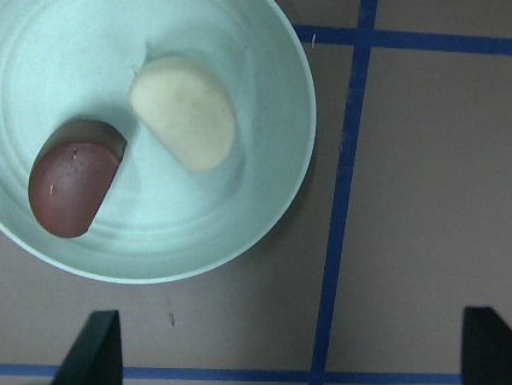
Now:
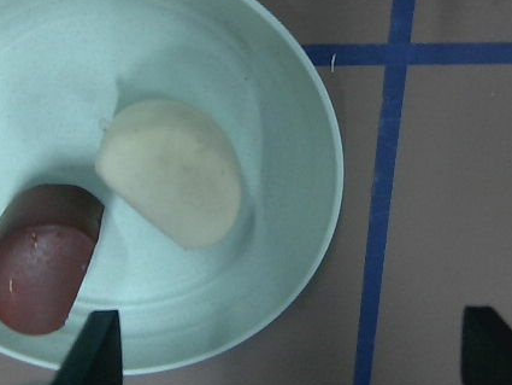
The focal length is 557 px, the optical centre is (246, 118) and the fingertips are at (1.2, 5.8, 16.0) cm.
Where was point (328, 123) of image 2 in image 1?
[306, 85]
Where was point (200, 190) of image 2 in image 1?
[205, 122]
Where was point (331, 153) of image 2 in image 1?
[307, 109]
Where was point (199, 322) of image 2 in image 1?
[193, 247]
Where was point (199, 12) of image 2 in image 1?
out of view
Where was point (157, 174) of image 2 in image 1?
[173, 107]
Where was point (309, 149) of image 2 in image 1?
[290, 106]
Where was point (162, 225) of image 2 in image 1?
[172, 149]
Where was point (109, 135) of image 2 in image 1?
[138, 76]
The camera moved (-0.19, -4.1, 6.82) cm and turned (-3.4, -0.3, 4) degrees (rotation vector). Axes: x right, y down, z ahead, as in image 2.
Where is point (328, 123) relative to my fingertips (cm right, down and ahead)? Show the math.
Same point in image 1: (306, 85)
Lens distortion: small
Without the rotation = (306, 85) rotated by (3.4, 0.3, -4) degrees = (306, 47)
Shift in y = 47 - 123 = -76 px
Pixels from centre = 47 - 118 = -71 px
Depth = (focal length * move down - pixels from centre * move ahead) / shift = (557 * (-4.1) - (-71) * 6.82) / (-76) = (-2283.7 - (-484.22)) / (-76) = -1799.48 / (-76) = 23.7 cm
Right of the camera = (x - centre x) * depth / focal length = (328 - 246) * 23.7 / 557 = 3.5 cm
Down from the camera = (y - centre y) * depth / focal length = (123 - 118) * 23.7 / 557 = 0.2 cm
From the fingertips = (right, down, depth) - fingertips = (3.5, 0.2, 23.7) - (1.2, 5.8, 16.0) = (2.3, -5.6, 7.7) cm
If I closed now, would that point be between the fingertips? no
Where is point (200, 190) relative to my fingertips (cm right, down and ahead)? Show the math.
Same point in image 1: (205, 122)
Lens distortion: small
Without the rotation = (205, 122) rotated by (3.4, 0.3, -4) degrees = (207, 92)
Shift in y = 92 - 190 = -98 px
Pixels from centre = 92 - 118 = -26 px
Depth = (focal length * move down - pixels from centre * move ahead) / shift = (557 * (-4.1) - (-26) * 6.82) / (-98) = (-2283.7 - (-177.32)) / (-98) = -2106.38 / (-98) = 21.5 cm
Right of the camera = (x - centre x) * depth / focal length = (200 - 246) * 21.5 / 557 = -1.8 cm
Down from the camera = (y - centre y) * depth / focal length = (190 - 118) * 21.5 / 557 = 2.8 cm
From the fingertips = (right, down, depth) - fingertips = (-1.8, 2.8, 21.5) - (1.2, 5.8, 16.0) = (-3.0, -3.0, 5.5) cm
If I closed now, would that point be between the fingertips? no
